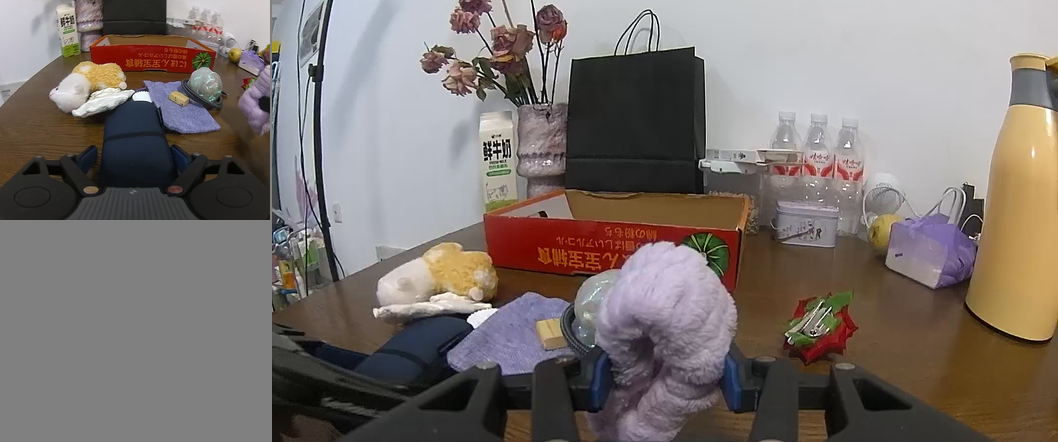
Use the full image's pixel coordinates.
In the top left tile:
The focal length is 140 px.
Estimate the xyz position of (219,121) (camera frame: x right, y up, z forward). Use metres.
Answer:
(0.138, -0.017, 0.206)

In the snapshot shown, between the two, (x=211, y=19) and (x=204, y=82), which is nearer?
(x=204, y=82)

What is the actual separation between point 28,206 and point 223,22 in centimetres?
86.2

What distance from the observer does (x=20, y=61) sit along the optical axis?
2.190 ft

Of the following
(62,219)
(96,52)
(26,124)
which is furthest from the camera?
(96,52)

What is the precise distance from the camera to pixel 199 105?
0.23 m

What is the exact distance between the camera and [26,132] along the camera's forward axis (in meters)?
0.18

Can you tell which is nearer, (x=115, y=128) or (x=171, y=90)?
(x=115, y=128)

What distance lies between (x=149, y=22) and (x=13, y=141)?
22.49 inches

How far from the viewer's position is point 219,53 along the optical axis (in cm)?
61.2

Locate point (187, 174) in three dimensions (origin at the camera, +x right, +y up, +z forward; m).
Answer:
(0.030, -0.036, 0.072)

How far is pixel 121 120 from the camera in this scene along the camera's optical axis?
0.17m

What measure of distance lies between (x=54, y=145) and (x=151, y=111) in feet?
0.45

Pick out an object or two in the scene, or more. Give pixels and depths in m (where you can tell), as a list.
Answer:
- coiled cable [201, 99]
- white crumpled cloth [103, 101]: 0.185 m
- open red cardboard box [151, 60]: 0.336 m
- purple mat [182, 111]: 0.219 m
- navy pouch [134, 131]: 0.150 m
- wooden block [178, 98]: 0.231 m

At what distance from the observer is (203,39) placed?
0.57 meters

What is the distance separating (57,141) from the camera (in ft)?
0.57

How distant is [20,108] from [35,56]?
2.067 feet

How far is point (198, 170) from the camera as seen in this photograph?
0.07 meters
